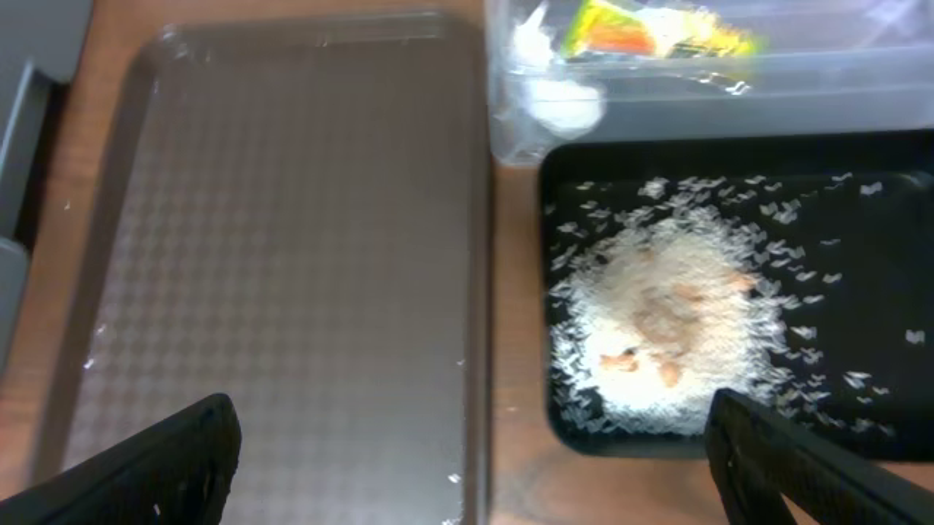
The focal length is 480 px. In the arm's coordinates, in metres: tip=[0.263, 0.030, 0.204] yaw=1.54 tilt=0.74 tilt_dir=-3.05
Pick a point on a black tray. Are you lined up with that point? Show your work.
Black tray: pixel (883, 231)
Going straight down, the gripper lands at: (500, 416)
Gap right in the image ≈ 0.250 m
Gap up in the image ≈ 0.116 m
Image right, in the arm's axes = (cos(yaw), sin(yaw)) = (cos(1.54), sin(1.54)) = (0.031, 1.000)
Image up, in the arm's axes = (-sin(yaw), cos(yaw)) = (-1.000, 0.031)
Move = gap right * image right + gap up * image up = 0.250 * (0.031, 1.000) + 0.116 * (-1.000, 0.031) = (-0.108, 0.254) m
New position = tip + move = (0.263, 0.030) + (-0.108, 0.254) = (0.155, 0.284) m
Length of the move = sqrt((-0.108)^2 + 0.254^2) = 0.276 m
Lined up (within 0.02 m)? 0.276 >= 0.02, so no
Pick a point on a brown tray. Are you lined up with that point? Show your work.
Brown tray: pixel (283, 286)
Going straight down, the gripper lands at: (500, 416)
Gap right in the image ≈ -0.152 m
Gap up in the image ≈ 0.085 m
Image right, in the arm's axes = (cos(yaw), sin(yaw)) = (cos(1.54), sin(1.54)) = (0.031, 1.000)
Image up, in the arm's axes = (-sin(yaw), cos(yaw)) = (-1.000, 0.031)
Move = gap right * image right + gap up * image up = -0.152 * (0.031, 1.000) + 0.085 * (-1.000, 0.031) = (-0.090, -0.149) m
New position = tip + move = (0.263, 0.030) + (-0.090, -0.149) = (0.173, -0.119) m
Length of the move = sqrt((-0.090)^2 + (-0.149)^2) = 0.174 m
Lined up (within 0.02 m)? 0.174 >= 0.02, so no
